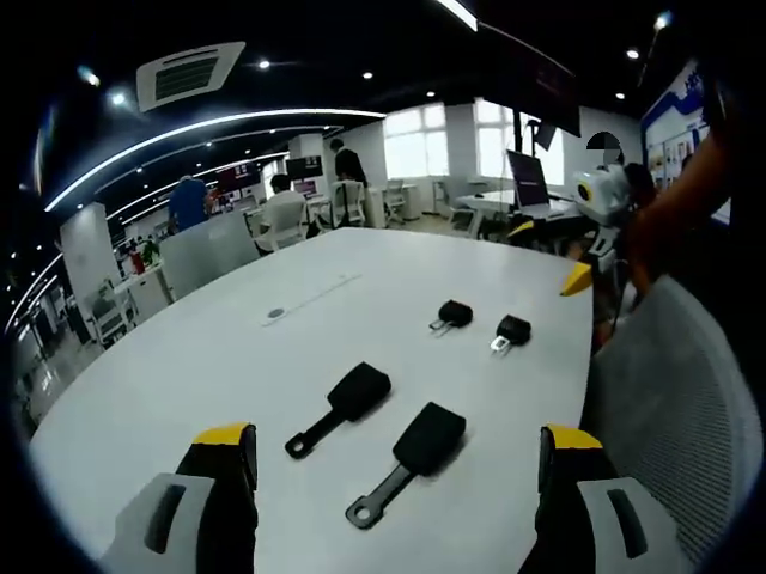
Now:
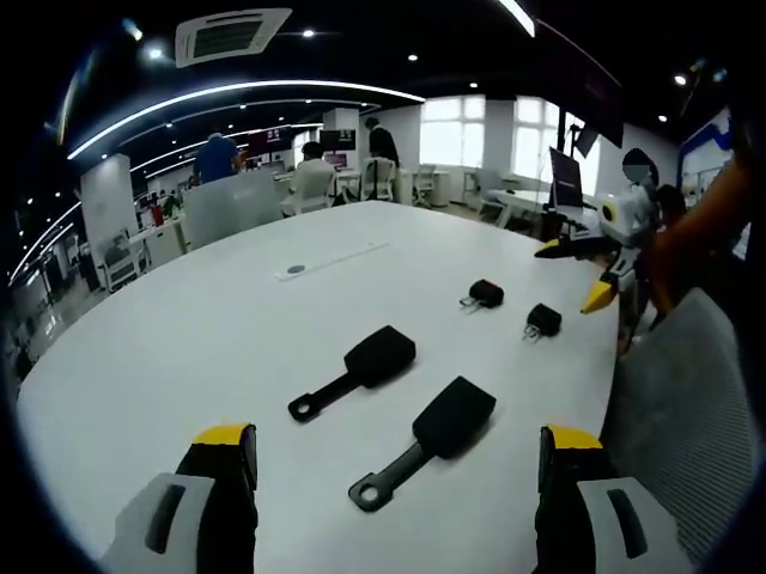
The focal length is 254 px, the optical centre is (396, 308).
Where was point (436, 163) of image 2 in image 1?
[403, 176]
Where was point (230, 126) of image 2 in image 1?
[198, 164]
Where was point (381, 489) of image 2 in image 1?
[372, 509]
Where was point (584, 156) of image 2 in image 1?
[546, 148]
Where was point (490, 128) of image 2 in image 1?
[451, 134]
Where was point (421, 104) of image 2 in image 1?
[382, 120]
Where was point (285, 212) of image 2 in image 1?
[261, 247]
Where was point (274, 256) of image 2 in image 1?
[254, 300]
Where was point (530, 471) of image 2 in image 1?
[508, 479]
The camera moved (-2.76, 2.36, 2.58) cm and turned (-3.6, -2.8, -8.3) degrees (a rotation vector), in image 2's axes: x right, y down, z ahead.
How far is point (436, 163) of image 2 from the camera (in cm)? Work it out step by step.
Match in image 1: (403, 176)
Lens distortion: too large to triangulate
Depth by eye: about 463.4 cm
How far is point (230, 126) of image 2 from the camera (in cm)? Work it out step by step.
Match in image 1: (198, 164)
Lens distortion: too large to triangulate
Depth by eye: about 406.2 cm
